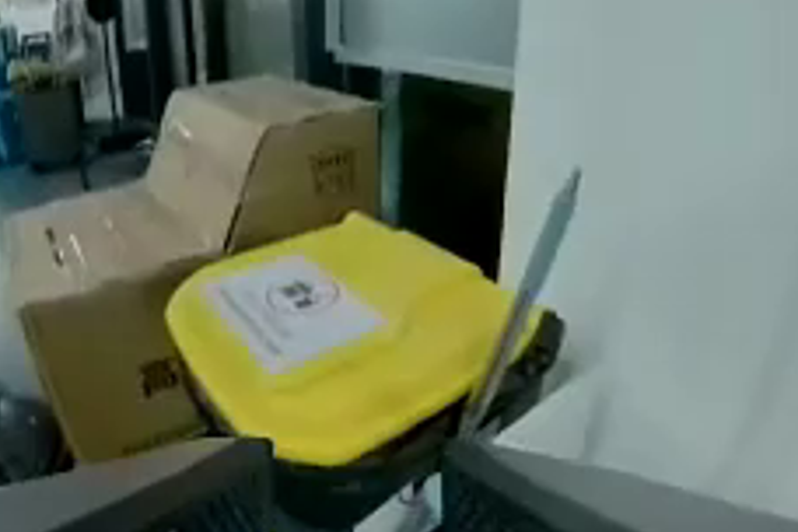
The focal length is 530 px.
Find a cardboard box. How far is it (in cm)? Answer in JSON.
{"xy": [257, 159], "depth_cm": 90.7}
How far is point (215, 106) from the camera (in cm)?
105.4
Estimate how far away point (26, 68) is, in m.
2.62
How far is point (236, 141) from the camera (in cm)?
95.5
